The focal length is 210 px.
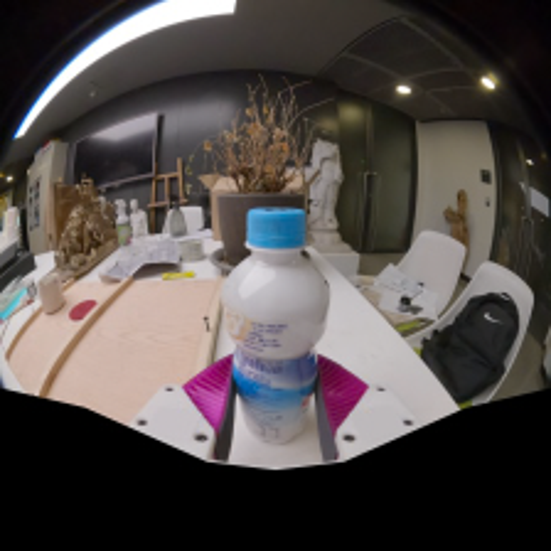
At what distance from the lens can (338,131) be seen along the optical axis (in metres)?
2.305

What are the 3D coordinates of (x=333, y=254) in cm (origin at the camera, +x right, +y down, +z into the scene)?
(55.8, -19.5, 207.4)

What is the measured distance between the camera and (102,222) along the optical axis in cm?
70.3

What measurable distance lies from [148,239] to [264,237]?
1056 mm

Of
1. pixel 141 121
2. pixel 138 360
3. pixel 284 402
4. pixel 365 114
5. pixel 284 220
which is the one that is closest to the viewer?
pixel 284 220

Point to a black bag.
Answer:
(480, 333)

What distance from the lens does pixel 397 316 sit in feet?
2.709

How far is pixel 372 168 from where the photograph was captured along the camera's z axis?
2806 mm

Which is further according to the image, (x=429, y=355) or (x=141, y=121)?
(x=141, y=121)

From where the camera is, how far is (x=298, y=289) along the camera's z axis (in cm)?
9.2

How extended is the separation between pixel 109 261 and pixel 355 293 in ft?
2.791

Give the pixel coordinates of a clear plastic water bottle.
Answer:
(274, 333)

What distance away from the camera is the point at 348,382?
0.350 ft

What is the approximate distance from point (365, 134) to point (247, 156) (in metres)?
3.099

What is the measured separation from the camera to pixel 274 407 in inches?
4.37

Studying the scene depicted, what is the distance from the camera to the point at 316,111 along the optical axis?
2.160 metres

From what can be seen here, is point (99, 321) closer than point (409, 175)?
Yes

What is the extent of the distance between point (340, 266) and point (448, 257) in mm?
1271

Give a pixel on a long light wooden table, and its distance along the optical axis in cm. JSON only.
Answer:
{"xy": [124, 333], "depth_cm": 29.2}

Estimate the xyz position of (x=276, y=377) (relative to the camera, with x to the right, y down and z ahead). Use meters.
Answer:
(0.000, 0.054, 0.103)
